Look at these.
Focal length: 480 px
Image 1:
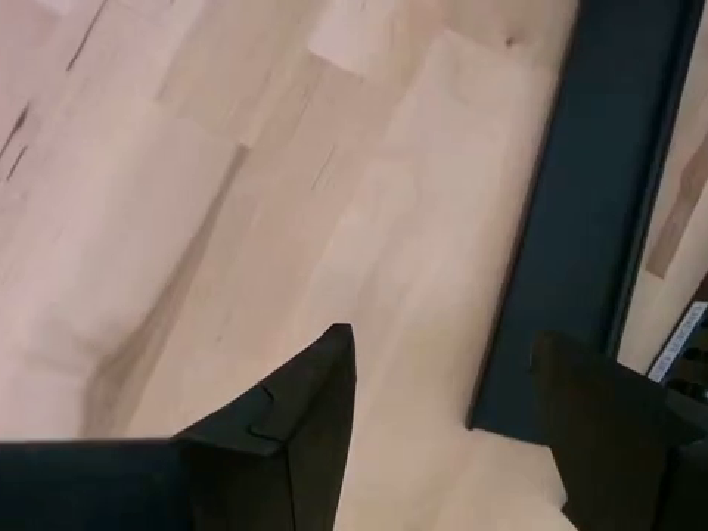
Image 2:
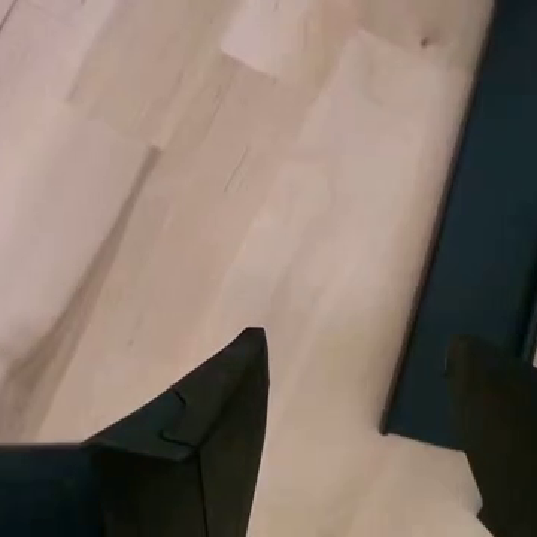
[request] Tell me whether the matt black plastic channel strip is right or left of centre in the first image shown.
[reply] right
